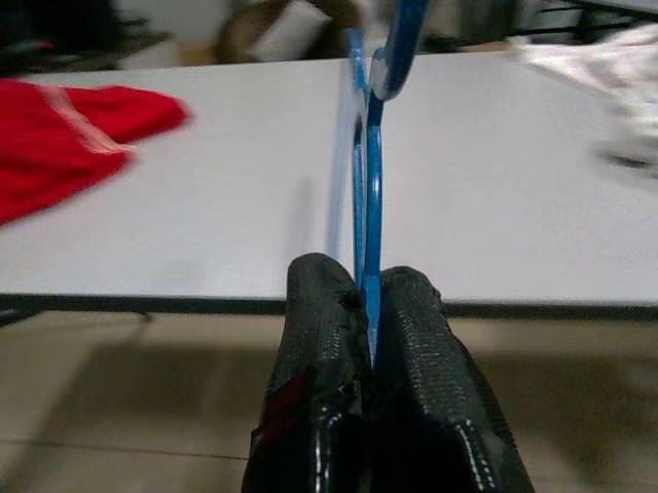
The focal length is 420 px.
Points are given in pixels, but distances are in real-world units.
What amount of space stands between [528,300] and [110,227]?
0.298 m

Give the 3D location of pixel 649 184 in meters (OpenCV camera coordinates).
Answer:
(0.235, -0.042, 0.301)

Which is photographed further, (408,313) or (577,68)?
(577,68)

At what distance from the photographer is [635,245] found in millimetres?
250

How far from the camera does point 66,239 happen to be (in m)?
0.315

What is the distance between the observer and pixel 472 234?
0.900 ft

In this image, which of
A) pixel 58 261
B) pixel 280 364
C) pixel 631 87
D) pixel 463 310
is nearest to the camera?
pixel 280 364

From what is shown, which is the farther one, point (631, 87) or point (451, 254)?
point (631, 87)

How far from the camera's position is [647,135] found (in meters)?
0.357

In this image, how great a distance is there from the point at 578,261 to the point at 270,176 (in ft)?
0.800

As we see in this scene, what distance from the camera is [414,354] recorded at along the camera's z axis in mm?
64

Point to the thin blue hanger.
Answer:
(362, 175)

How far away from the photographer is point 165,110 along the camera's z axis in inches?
19.03

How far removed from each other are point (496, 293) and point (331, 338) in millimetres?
190

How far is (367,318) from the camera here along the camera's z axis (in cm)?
7.7

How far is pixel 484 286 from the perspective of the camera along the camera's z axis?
0.774 ft

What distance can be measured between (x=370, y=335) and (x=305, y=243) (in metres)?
0.206

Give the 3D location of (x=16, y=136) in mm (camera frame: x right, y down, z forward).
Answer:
(-276, -95, 370)
